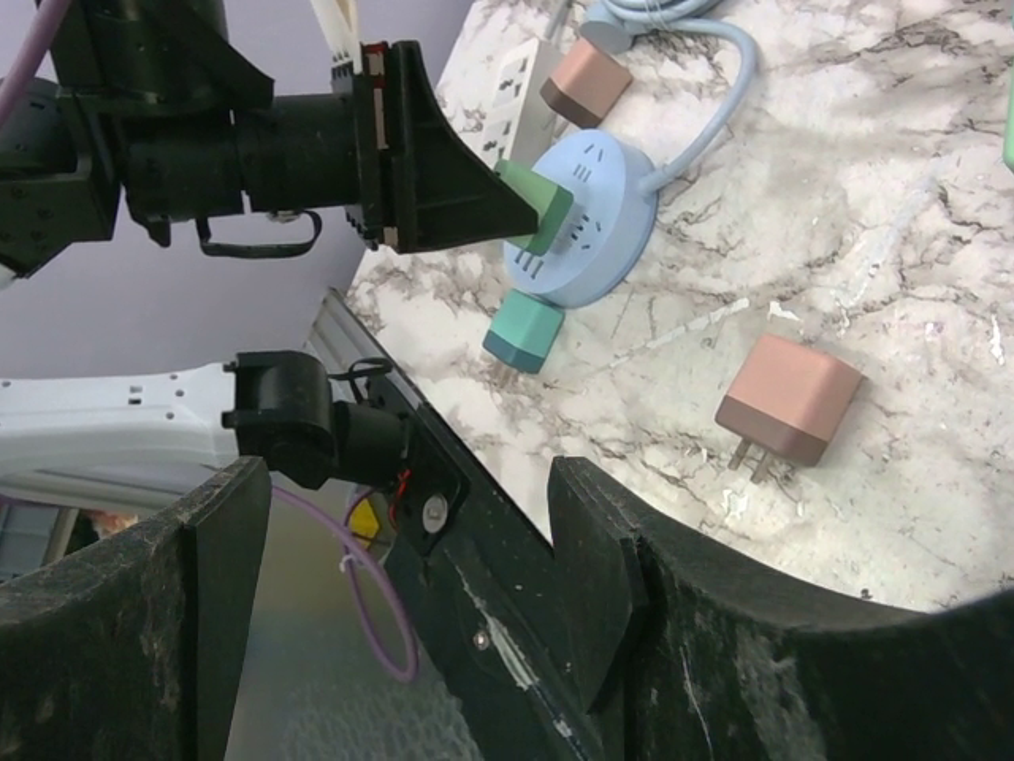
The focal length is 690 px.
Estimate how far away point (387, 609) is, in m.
0.536
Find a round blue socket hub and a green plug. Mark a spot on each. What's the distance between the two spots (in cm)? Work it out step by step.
Round blue socket hub: at (598, 167), depth: about 41.2 cm
Green plug: at (542, 194), depth: about 39.4 cm
Difference in the image plane: about 4.2 cm
Depth difference = 41.2 - 39.4 = 1.8 cm
Straight-line distance = sqrt(difference in the image plane^2 + depth difference^2) = sqrt(4.2^2 + 1.8^2) = 4.6 cm
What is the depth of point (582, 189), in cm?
41.9
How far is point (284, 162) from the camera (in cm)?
33.0
